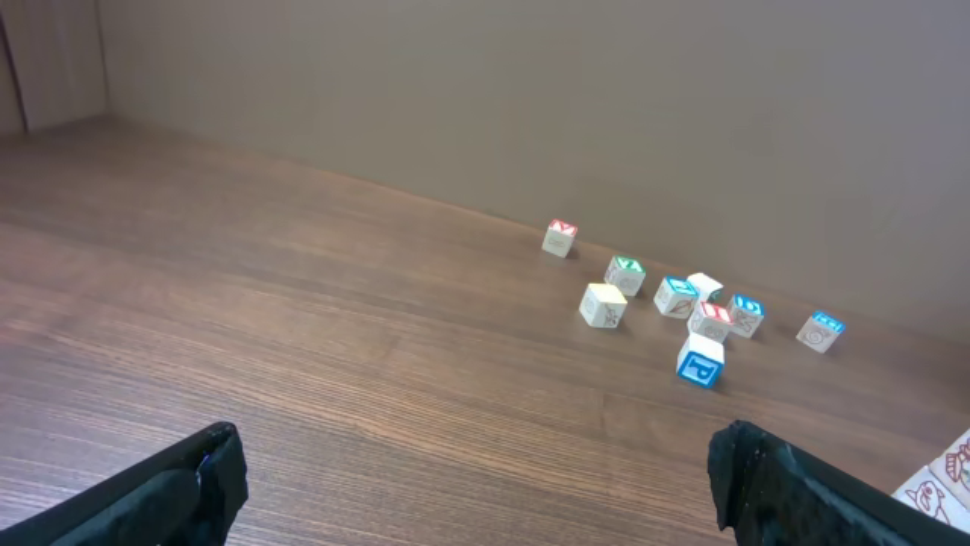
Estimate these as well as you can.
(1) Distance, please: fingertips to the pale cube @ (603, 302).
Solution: Roughly 37.4 centimeters
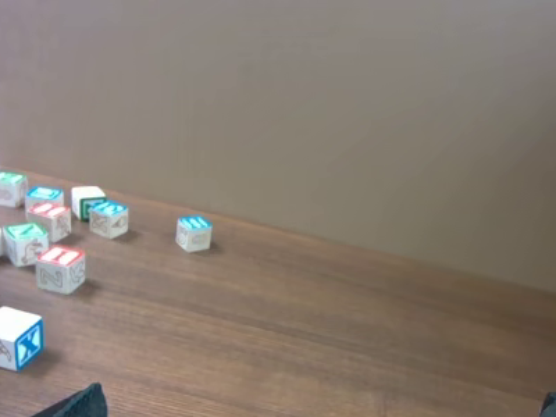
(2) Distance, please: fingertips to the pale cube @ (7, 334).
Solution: Roughly 30.0 centimeters
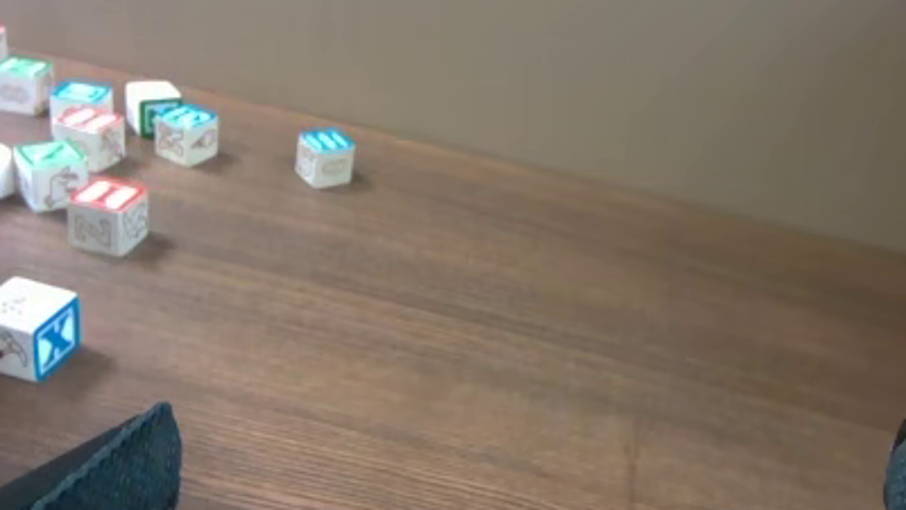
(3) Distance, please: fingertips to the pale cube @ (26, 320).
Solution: Roughly 29.9 centimeters
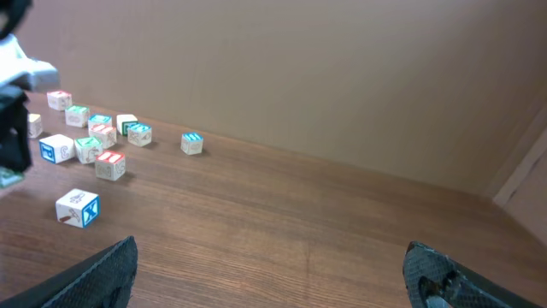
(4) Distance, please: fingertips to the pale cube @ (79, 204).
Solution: Roughly 29.9 centimeters
